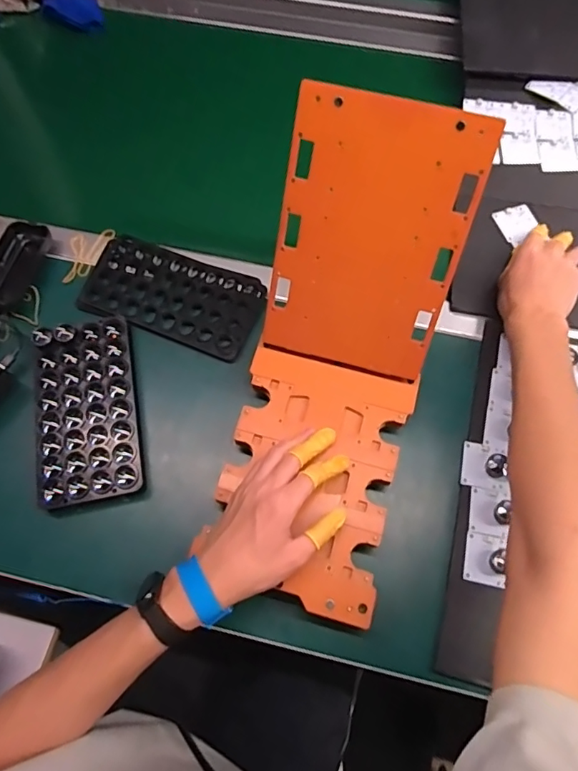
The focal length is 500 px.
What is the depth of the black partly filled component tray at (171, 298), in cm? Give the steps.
Edge pixels: (94, 267), (255, 325)
True size ≈ 20.2 cm
Size in pixels = sqrt((255 - 94)^2 + (325 - 267)^2) = 171 px
Depth = focal length * true size / size in pixels = 500 * 20.2 / 171 = 59.1 cm
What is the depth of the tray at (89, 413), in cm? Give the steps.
Edge pixels: (71, 324), (90, 502)
True size ≈ 18.9 cm
Size in pixels = sqrt((90 - 71)^2 + (502 - 324)^2) = 179 px
Depth = focal length * true size / size in pixels = 500 * 18.9 / 179 = 52.8 cm
